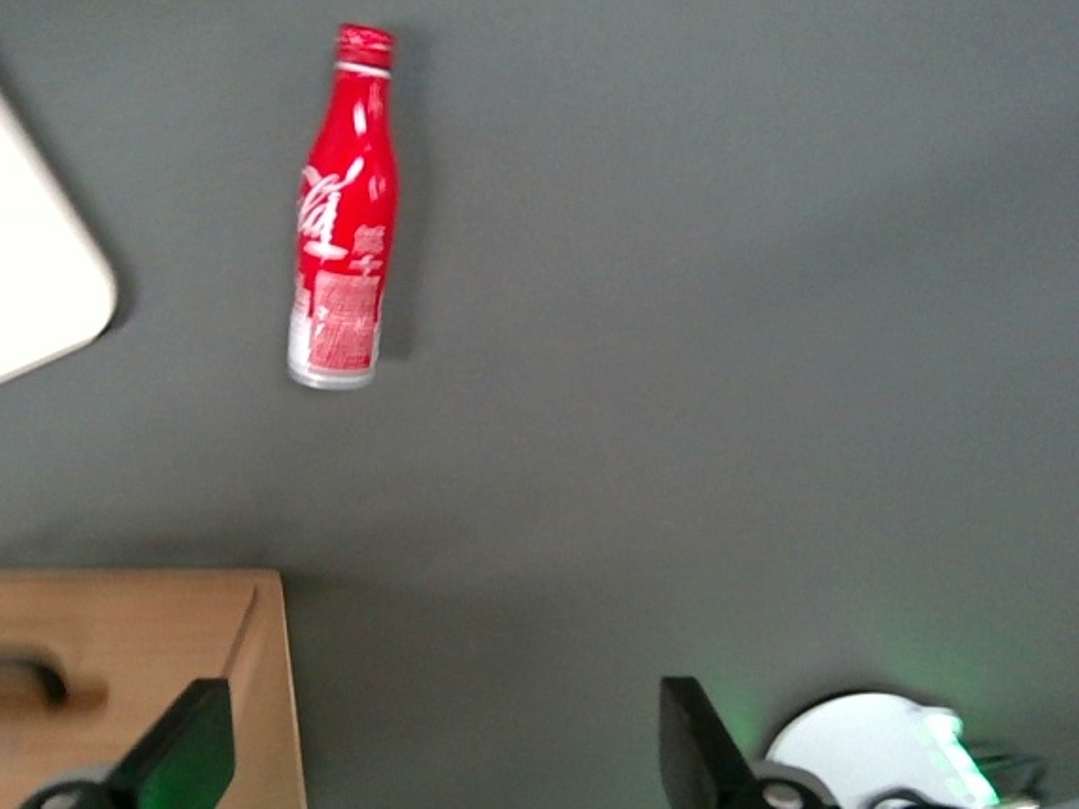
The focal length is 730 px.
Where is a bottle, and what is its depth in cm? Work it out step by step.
Pixel: (348, 187)
Endpoints: (329, 387), (365, 26)
Size in the image = √((365 − 329)² + (387 − 26)²) = 363 px
Actual size ≈ 17.5 cm
Depth = focal length × actual size ÷ size in the image = 730 × 17.5 ÷ 363 = 35.2 cm
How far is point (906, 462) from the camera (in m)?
0.509
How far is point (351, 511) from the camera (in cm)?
48.8
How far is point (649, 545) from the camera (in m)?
0.519
